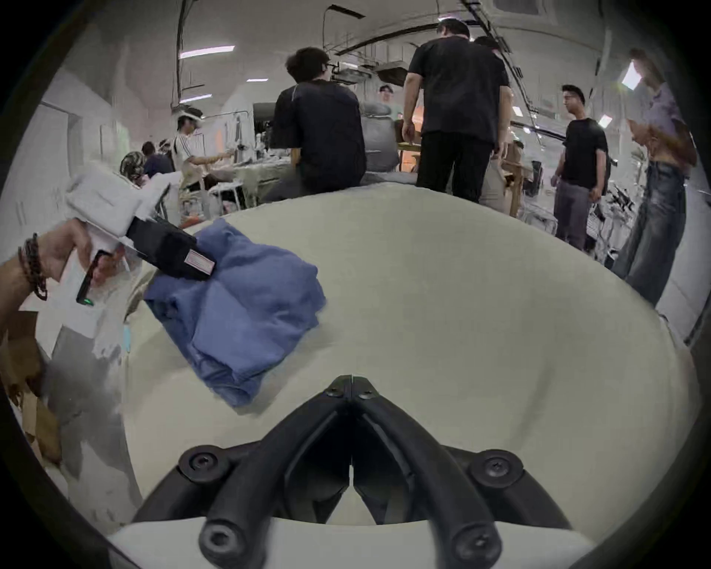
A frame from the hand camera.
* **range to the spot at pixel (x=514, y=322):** 9.1 inches.
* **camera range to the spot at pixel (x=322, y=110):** 27.7 inches.
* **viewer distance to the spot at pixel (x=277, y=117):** 27.2 inches.
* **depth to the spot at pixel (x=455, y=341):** 8.4 inches.
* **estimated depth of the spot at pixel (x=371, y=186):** 38.1 inches.
